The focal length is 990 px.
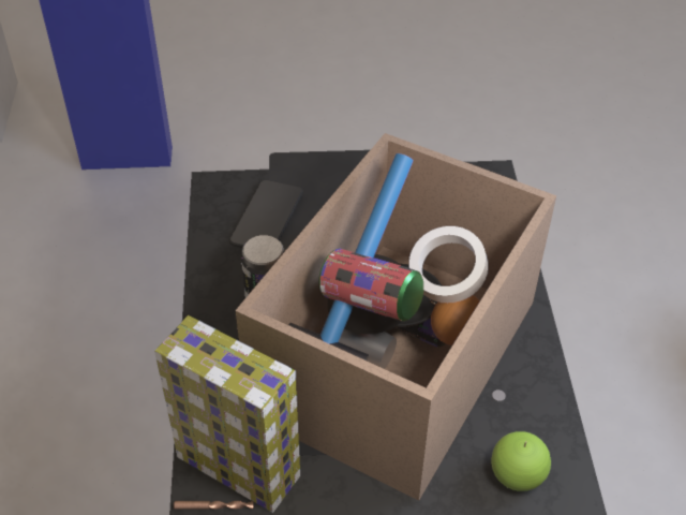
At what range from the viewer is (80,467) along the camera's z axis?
89.28 inches

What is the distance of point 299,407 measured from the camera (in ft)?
4.11

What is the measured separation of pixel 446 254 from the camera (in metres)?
1.49

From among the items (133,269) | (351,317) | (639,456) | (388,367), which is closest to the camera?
(351,317)

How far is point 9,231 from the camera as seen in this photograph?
2784mm

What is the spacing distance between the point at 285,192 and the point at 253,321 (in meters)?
0.49

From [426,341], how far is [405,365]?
1.76 inches

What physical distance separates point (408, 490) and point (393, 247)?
0.43 meters

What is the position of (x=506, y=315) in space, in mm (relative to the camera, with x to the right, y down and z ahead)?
(219, 78, 1318)

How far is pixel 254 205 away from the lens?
5.269 feet

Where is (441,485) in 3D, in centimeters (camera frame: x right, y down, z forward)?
(12.6, 29.3, 126.8)

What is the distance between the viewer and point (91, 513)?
218.8 cm

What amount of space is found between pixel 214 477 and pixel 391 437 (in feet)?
0.81

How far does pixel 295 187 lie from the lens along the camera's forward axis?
1.64m

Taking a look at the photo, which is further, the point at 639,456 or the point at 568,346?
the point at 568,346

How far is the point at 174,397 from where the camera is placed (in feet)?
3.87

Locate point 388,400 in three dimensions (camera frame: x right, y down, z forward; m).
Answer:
(0.052, 0.165, 1.136)

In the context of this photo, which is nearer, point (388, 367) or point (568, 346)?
point (388, 367)

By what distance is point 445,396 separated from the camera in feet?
3.78

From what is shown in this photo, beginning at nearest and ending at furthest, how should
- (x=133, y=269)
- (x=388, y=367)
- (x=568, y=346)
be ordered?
(x=388, y=367), (x=568, y=346), (x=133, y=269)

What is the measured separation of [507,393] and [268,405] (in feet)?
1.38

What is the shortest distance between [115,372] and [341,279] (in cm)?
135.7

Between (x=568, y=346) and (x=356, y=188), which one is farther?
(x=568, y=346)
